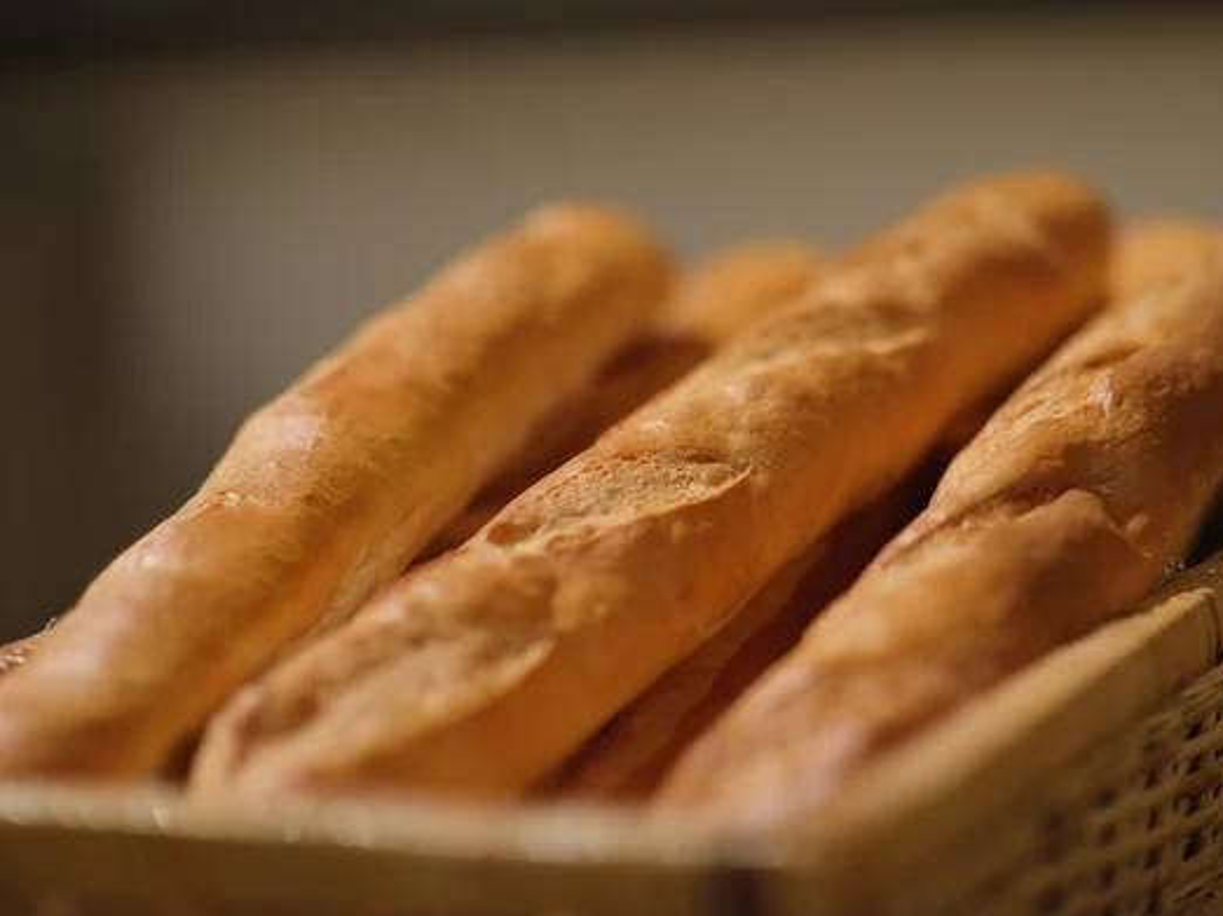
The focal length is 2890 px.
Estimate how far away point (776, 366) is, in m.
0.88
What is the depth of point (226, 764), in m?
0.72
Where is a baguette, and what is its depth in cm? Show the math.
Location: (673, 518)
Opposite edges: (195, 785), (1102, 209)
Apparent size = √((1102 - 195)² + (785 - 209)²) = 1074 px
Actual size ≈ 30.0 cm
Distance from the camera = focal length × actual size / apparent size = 2890 × 30.0 / 1074 = 80.7 cm
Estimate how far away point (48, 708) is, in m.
0.75
